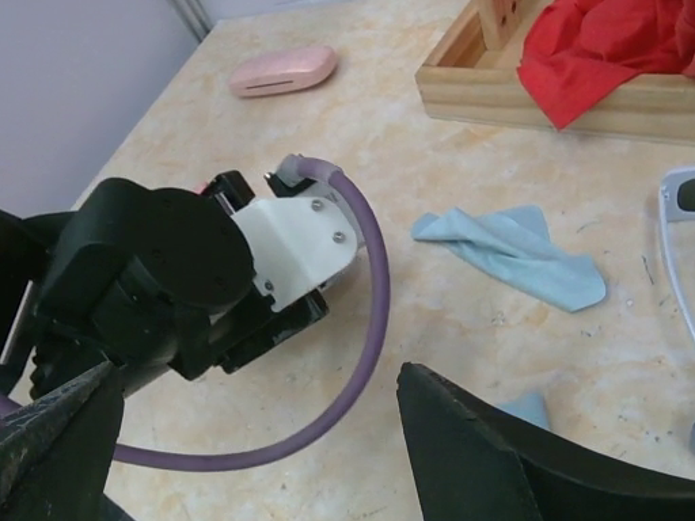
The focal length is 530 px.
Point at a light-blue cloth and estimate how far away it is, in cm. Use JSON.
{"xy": [508, 244], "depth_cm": 40.1}
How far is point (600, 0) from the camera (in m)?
0.434
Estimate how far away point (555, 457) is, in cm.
8.1
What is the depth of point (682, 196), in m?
0.352
